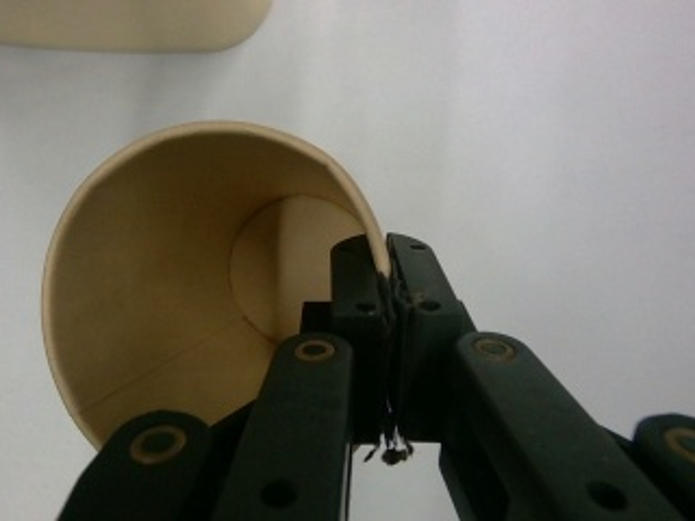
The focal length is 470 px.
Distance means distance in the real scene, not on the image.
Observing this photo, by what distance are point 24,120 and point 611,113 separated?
23.2 centimetres

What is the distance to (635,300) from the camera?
170 mm

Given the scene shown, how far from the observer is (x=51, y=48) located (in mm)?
186

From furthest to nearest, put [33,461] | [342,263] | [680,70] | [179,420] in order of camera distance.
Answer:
[33,461] > [680,70] > [342,263] > [179,420]

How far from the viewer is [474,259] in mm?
175

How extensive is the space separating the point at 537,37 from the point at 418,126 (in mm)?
54

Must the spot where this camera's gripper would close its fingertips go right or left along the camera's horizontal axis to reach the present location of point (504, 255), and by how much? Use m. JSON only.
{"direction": "right", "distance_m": 0.052}

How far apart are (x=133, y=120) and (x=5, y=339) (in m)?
0.107

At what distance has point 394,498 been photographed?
0.176 m

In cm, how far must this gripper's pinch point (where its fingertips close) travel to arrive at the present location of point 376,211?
7.0

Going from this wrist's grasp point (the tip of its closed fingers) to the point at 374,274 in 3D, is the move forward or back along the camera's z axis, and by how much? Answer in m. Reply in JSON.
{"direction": "back", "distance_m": 0.019}

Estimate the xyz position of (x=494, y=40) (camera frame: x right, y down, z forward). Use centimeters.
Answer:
(5.4, -8.2, 17.6)

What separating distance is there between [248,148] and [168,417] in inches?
2.16

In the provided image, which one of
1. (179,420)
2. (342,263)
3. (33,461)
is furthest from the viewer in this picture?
(33,461)

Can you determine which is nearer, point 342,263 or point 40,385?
point 342,263

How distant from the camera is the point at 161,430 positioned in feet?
0.197

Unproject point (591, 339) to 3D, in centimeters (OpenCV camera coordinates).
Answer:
(8.7, 2.8, 17.1)

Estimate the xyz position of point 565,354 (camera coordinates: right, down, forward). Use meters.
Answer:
(0.079, 0.034, 0.172)

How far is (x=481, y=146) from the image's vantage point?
0.176m

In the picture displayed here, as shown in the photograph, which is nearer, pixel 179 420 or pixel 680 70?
pixel 179 420

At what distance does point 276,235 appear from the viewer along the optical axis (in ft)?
0.576

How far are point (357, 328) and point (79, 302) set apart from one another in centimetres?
6.0

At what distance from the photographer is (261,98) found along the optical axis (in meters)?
0.183

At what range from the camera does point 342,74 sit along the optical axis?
181 millimetres

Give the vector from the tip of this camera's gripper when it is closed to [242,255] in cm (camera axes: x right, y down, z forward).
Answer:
(-4.6, -1.0, 6.4)

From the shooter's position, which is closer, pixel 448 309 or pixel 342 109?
pixel 448 309

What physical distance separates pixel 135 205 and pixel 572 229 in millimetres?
146
